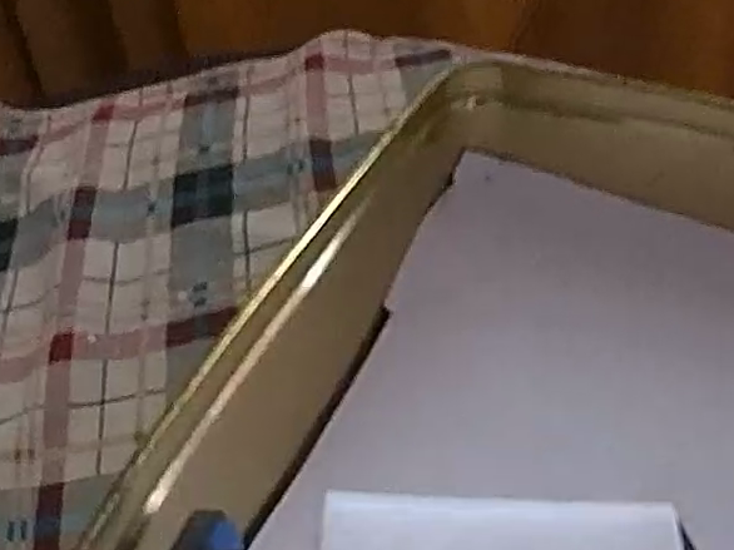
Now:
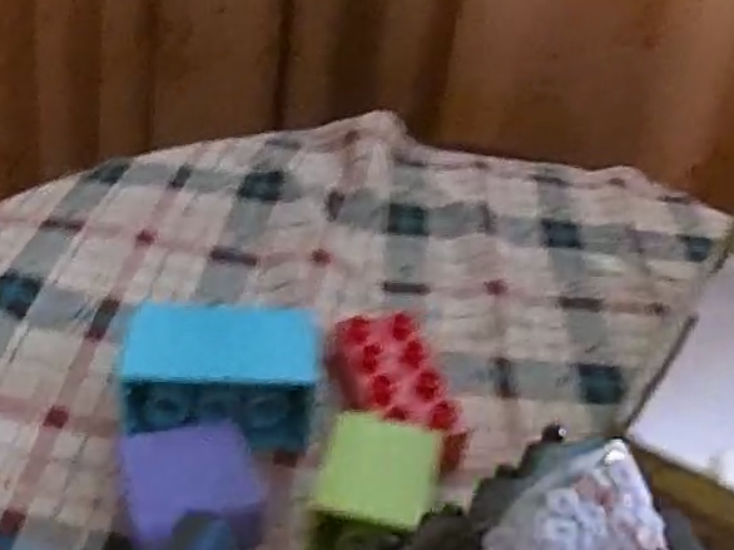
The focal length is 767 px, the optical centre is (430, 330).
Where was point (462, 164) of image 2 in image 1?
[82, 121]
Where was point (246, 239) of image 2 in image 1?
out of view
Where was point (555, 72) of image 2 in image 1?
out of view
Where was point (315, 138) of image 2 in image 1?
out of view
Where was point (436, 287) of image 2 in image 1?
out of view
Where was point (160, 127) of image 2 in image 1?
out of view
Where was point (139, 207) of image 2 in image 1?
out of view
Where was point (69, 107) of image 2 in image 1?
out of view
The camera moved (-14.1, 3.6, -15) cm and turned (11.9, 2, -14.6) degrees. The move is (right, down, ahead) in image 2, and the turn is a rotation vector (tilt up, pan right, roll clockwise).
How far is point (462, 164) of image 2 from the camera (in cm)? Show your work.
Same point in image 1: (82, 121)
Lens distortion: too large to triangulate
Depth by eye ~ 42.1 cm
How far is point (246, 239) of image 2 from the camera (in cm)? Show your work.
Same point in image 1: out of view, so can't triangulate
Depth by eye ~ 34.0 cm
